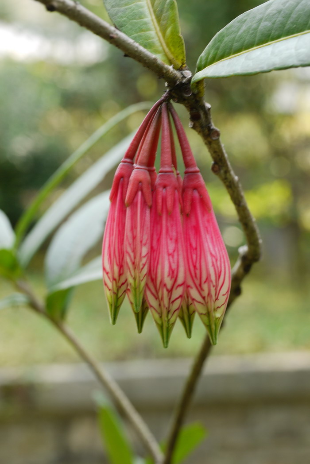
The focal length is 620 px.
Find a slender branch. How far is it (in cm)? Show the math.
Position in the image: (217, 165)
Endpoints: (81, 6), (168, 461)
Span in pixels = √((168 - 81)² + (461 - 6)²) = 463 px
Real span ≈ 12.5 cm
Depth = focal length · real span / span in pixels = 620 · 12.5 / 463 = 16.7 cm
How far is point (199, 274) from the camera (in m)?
0.166
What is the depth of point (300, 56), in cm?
14.4
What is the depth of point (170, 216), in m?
0.165
